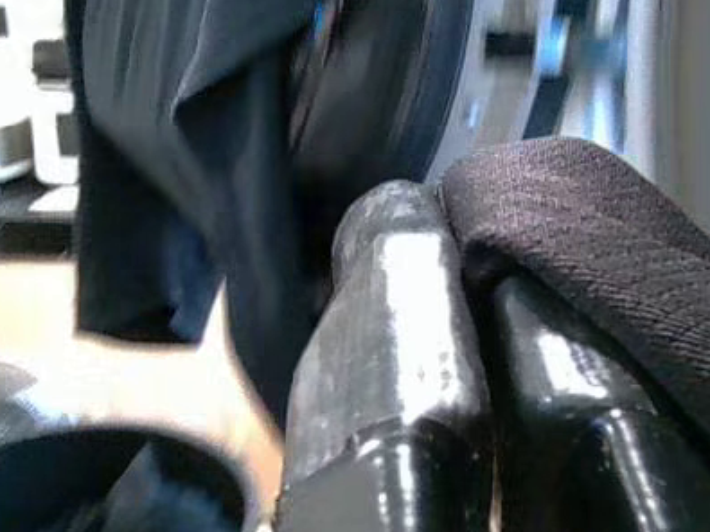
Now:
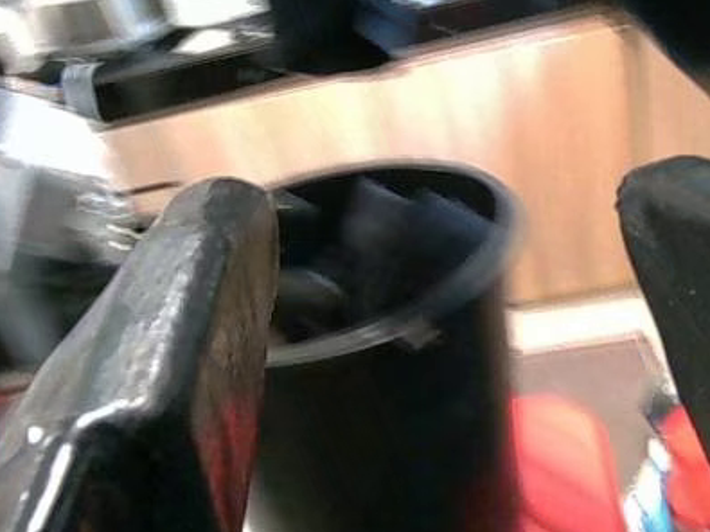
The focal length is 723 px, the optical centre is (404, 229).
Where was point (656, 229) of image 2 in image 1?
on the gripper
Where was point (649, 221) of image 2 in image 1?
on the gripper
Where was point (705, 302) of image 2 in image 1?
on the gripper
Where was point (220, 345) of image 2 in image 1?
on the gripper
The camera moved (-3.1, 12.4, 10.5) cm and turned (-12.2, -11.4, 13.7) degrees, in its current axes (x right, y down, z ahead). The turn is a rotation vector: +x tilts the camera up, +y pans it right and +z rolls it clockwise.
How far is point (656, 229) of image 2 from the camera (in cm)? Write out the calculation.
In image 1: it moves with the camera, so can't triangulate
Depth ≈ 9.0 cm
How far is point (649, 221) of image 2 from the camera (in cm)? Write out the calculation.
In image 1: it moves with the camera, so can't triangulate
Depth ≈ 9.3 cm
